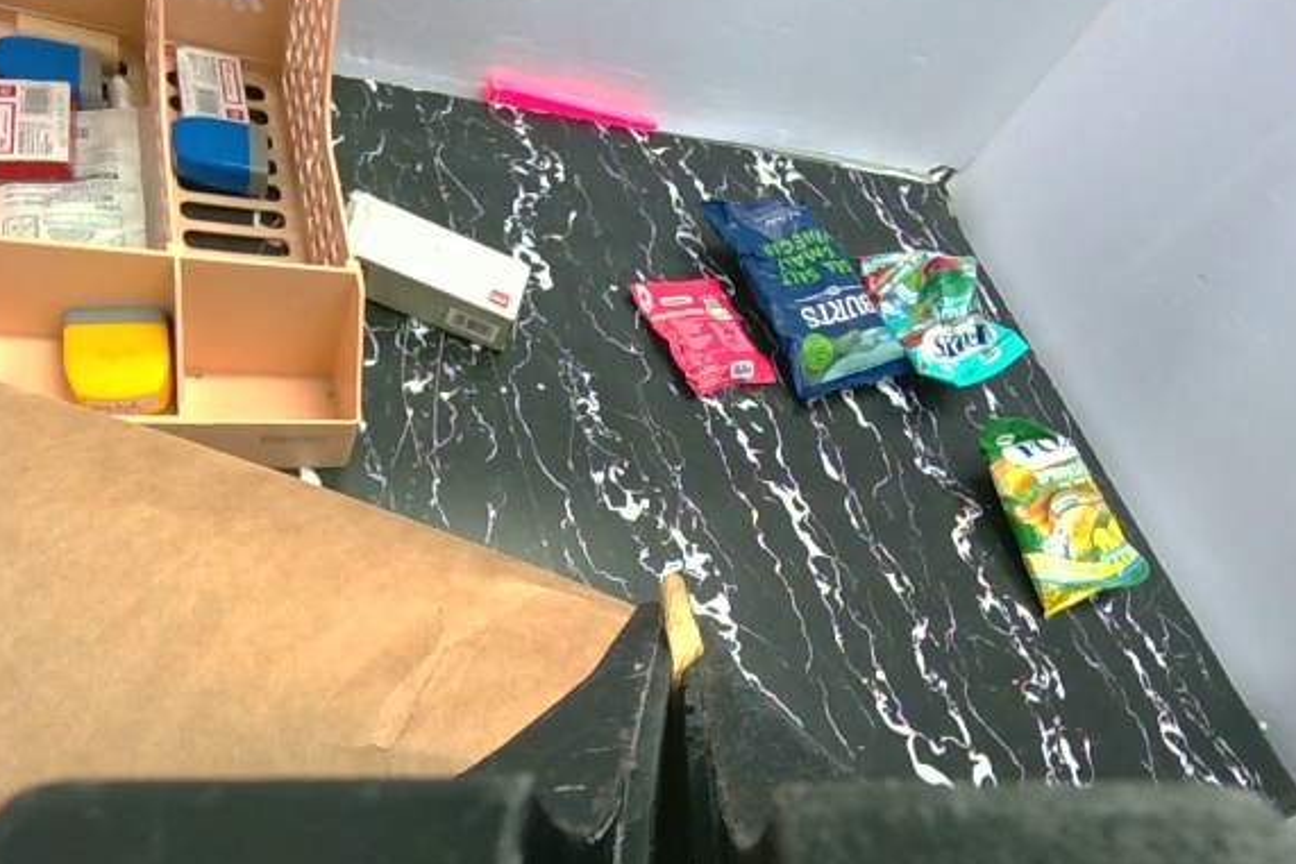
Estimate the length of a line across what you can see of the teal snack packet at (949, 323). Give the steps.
Actual span ≈ 13.4 cm
Edge pixels: (905, 252), (983, 377)
Span in pixels = √((983 - 905)² + (377 - 252)²) = 147 px
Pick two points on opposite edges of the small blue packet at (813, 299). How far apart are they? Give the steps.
Actual span ≈ 17.3 cm
Edge pixels: (763, 203), (857, 384)
Span in pixels = √((857 - 763)² + (384 - 203)²) = 204 px
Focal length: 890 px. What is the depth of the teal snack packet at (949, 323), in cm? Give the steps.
Depth = focal length × actual span / span in pixels = 890 × 13.4 / 147 = 81.1 cm
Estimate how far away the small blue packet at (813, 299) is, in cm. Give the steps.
Depth = focal length × actual span / span in pixels = 890 × 17.3 / 204 = 75.5 cm
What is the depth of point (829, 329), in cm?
71.3
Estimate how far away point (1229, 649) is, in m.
0.791
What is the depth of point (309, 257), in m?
0.524
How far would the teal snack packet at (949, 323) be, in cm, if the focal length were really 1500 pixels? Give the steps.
Depth = focal length × actual span / span in pixels = 1500 × 13.4 / 147 = 136.7 cm
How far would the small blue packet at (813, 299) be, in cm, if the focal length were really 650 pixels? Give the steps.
Depth = focal length × actual span / span in pixels = 650 × 17.3 / 204 = 55.1 cm
